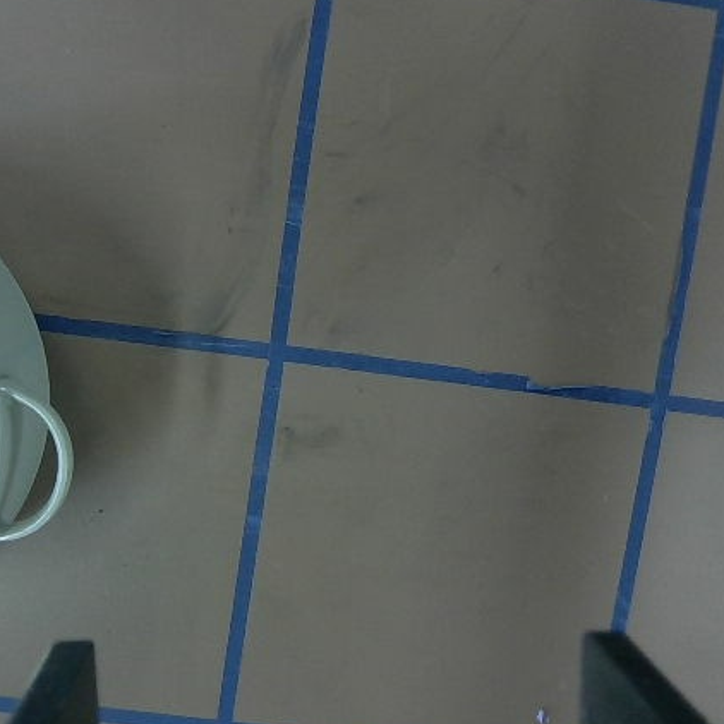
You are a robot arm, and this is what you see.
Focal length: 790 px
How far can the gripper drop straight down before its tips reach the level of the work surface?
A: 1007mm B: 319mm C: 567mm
B: 319mm
